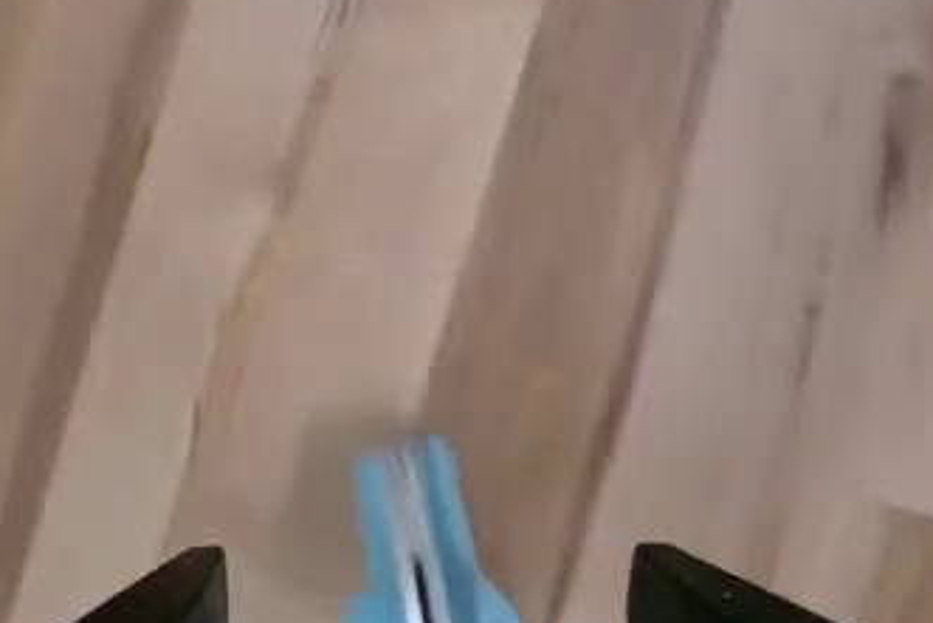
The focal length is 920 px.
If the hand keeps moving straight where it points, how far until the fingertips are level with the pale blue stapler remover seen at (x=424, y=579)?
Approx. 3.1 inches.
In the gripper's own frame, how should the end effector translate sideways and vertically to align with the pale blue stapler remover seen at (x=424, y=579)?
Right 0.1 inches and down 1.8 inches.
